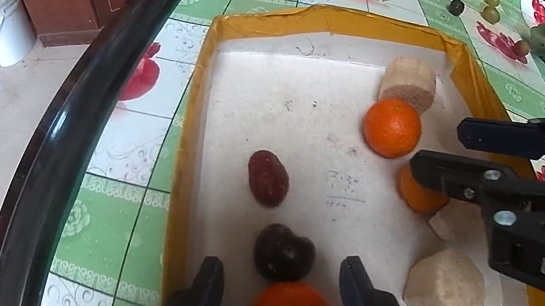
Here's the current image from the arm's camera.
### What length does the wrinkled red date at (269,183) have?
Around 2.8 cm, longest side.

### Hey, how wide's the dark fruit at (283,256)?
Looks like 2.7 cm.

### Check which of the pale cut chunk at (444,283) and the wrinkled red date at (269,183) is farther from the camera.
The farther one is the wrinkled red date.

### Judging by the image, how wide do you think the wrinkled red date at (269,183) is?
I'd say 1.9 cm.

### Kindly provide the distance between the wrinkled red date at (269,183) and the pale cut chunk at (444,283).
Close to 9.4 cm.

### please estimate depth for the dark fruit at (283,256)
About 13.0 cm.

